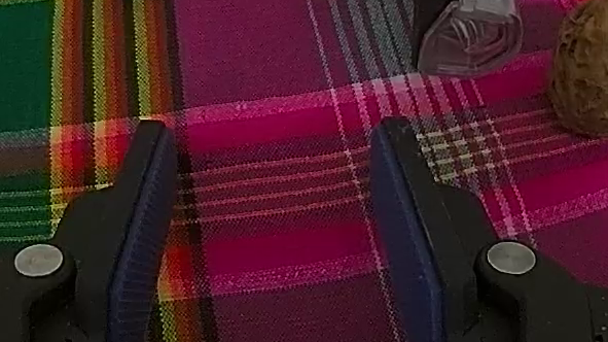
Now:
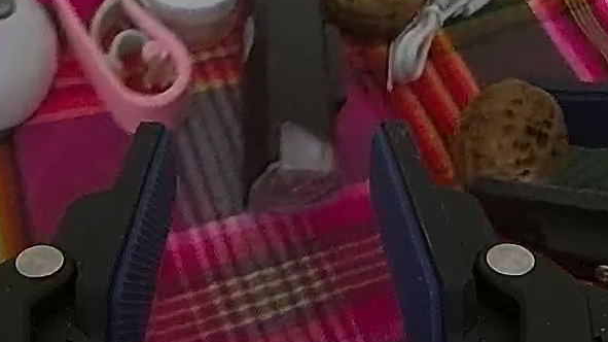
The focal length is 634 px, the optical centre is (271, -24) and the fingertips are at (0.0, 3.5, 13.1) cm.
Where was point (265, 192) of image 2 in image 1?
[438, 46]
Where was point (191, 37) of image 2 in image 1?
out of view
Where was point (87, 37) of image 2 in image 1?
out of view
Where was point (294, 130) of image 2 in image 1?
out of view
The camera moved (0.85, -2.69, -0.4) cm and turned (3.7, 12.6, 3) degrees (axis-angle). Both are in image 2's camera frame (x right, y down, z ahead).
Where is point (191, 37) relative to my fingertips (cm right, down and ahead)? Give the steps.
Same point in image 1: out of view, so can't triangulate
Depth by eye: about 17.0 cm
Right of the camera = (x - centre x) * depth / focal length = (191 - 271) * 17.0 / 634 = -2.1 cm
Down from the camera = (y - centre y) * depth / focal length = (37 - (-24)) * 17.0 / 634 = 1.6 cm
From the fingertips = (right, down, depth) - fingertips = (-2.1, 1.6, 17.0) - (0.0, 3.5, 13.1) = (-2.1, -1.9, 3.9) cm
Would the fingertips close on that exact spot? no
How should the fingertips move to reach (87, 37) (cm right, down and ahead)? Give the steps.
Same point in image 1: out of view, so can't triangulate
Depth by eye: about 15.4 cm
Right of the camera = (x - centre x) * depth / focal length = (87 - 271) * 15.4 / 634 = -4.5 cm
Down from the camera = (y - centre y) * depth / focal length = (37 - (-24)) * 15.4 / 634 = 1.5 cm
From the fingertips = (right, down, depth) - fingertips = (-4.5, 1.5, 15.4) - (0.0, 3.5, 13.1) = (-4.5, -2.0, 2.3) cm
Would the fingertips close on that exact spot? no
